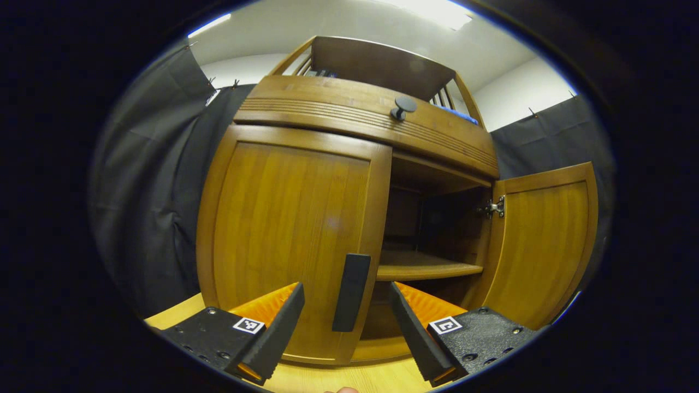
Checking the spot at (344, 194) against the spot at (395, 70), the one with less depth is the spot at (344, 194).
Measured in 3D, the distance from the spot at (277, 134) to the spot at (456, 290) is 57.1 cm.
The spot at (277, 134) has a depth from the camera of 23.3 cm.
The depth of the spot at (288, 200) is 22.6 cm.
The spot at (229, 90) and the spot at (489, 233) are 159.7 cm apart.
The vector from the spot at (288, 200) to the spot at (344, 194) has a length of 7.8 cm.
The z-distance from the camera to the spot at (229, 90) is 77.8 cm.
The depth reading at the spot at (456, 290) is 34.5 cm.
